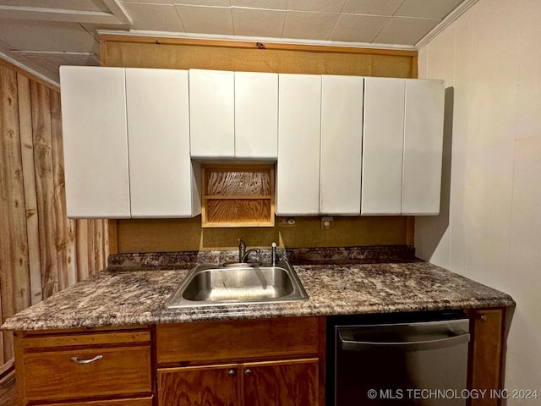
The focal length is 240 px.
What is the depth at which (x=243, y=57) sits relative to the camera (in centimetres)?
163

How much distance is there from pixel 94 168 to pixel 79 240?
174 cm

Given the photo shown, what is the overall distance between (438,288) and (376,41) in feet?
5.32

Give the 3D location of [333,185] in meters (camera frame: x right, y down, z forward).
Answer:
(0.37, -0.10, 1.40)

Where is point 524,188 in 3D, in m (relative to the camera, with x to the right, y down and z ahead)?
(1.11, -0.06, 1.04)

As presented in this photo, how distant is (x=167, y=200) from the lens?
1334mm

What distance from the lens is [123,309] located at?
3.35ft

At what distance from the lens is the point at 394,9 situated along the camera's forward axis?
1349 millimetres

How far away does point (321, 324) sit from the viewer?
106 centimetres

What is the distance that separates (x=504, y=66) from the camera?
1.12 meters

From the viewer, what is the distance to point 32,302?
2.04m

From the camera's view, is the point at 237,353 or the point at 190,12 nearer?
the point at 237,353

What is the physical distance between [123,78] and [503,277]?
216 centimetres

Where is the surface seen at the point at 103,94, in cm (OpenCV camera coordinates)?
(-89, -58, 127)

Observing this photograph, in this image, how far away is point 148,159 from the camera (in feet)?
4.29

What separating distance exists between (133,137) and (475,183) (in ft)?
6.11

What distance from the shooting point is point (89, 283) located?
1.32 meters

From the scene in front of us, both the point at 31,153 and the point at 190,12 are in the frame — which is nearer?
the point at 190,12

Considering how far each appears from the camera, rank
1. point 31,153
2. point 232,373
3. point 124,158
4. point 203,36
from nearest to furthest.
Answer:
point 232,373 < point 124,158 < point 203,36 < point 31,153

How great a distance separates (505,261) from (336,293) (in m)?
0.81

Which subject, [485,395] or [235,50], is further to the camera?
[235,50]

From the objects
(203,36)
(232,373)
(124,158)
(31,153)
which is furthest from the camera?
(31,153)

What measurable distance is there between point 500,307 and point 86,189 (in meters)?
2.16
